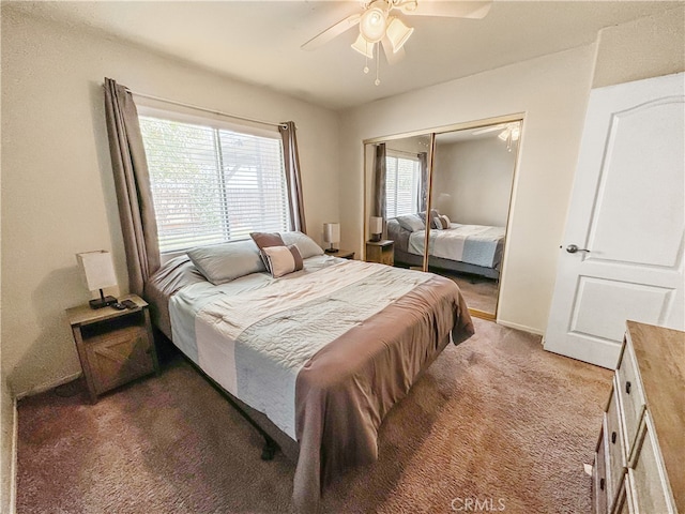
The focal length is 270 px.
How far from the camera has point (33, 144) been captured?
1765 mm

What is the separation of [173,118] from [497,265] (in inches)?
135

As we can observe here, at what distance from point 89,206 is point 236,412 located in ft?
6.04

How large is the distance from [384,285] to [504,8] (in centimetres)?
195

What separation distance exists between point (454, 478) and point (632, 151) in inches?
94.0

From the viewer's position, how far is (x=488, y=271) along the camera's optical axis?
3.03 metres

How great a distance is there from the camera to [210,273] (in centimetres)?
221

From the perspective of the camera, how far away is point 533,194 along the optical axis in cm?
250

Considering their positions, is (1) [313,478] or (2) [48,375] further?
(2) [48,375]

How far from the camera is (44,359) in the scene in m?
1.92

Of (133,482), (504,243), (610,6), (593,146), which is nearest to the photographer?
(133,482)

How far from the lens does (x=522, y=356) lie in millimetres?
2318

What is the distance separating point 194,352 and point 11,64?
2.10 metres

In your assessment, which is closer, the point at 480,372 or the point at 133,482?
the point at 133,482

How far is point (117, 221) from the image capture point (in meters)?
2.14

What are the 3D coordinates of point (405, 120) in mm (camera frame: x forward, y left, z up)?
(3215, -743, 1620)

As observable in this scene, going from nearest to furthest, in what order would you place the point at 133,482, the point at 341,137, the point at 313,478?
1. the point at 313,478
2. the point at 133,482
3. the point at 341,137

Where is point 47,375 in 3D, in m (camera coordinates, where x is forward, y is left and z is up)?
(1.95, 2.12, -0.85)

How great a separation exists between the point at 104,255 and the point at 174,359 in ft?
3.32

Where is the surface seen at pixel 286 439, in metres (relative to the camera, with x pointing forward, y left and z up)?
(1.28, 0.27, -0.87)

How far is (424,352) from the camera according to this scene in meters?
1.70

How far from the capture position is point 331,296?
1.90 metres

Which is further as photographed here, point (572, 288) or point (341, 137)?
point (341, 137)
